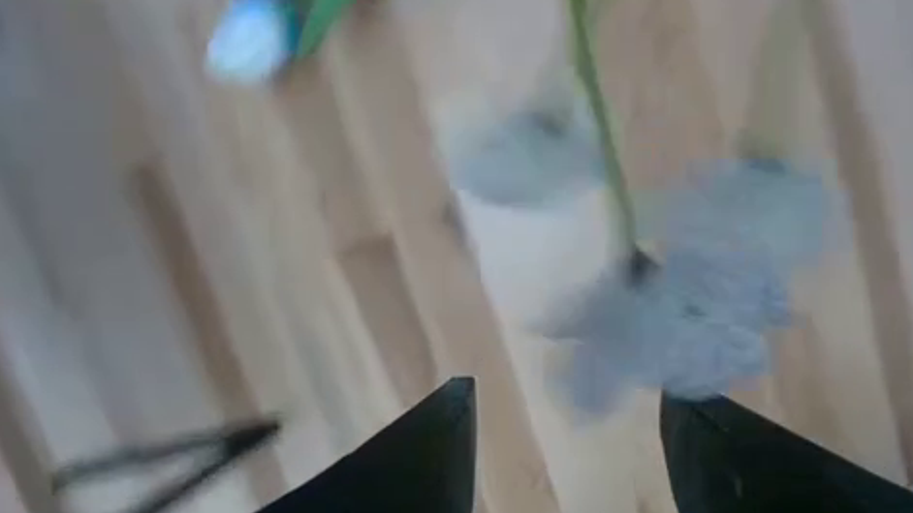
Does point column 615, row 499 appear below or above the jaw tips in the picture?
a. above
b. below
b
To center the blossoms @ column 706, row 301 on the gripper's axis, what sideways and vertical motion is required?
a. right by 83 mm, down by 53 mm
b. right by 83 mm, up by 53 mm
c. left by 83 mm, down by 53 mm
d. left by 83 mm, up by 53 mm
a
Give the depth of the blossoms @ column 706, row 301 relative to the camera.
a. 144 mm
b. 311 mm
b
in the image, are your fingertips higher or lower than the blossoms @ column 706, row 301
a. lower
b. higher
a
